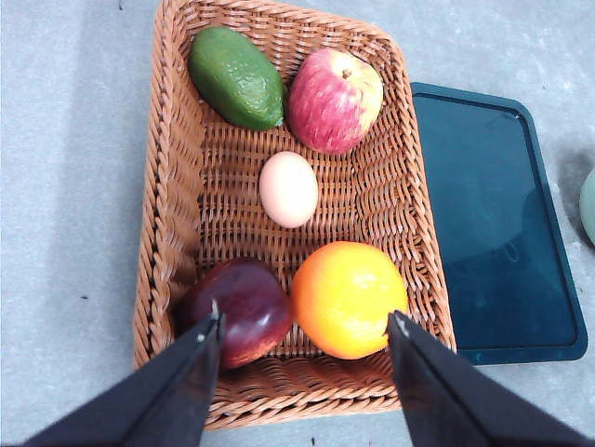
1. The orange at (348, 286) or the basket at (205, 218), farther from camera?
the basket
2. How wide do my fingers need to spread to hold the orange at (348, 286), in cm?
~7.2 centimetres
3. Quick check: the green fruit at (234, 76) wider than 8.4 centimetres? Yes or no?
no
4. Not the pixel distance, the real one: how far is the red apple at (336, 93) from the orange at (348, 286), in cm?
~13.6 centimetres
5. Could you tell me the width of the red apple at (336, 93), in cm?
~6.8 centimetres
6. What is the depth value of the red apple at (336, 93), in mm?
~300 millimetres
